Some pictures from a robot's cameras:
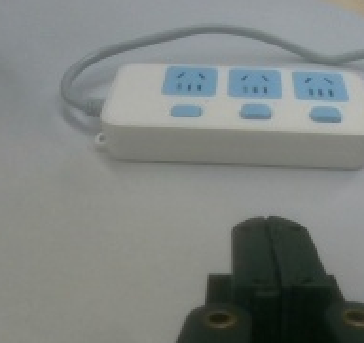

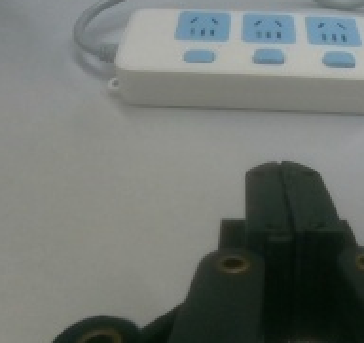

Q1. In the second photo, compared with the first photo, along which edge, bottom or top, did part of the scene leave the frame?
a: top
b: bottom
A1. a

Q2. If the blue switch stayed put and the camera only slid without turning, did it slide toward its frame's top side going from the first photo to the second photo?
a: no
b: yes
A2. a

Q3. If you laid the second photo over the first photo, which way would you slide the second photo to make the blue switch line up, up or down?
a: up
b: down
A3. b

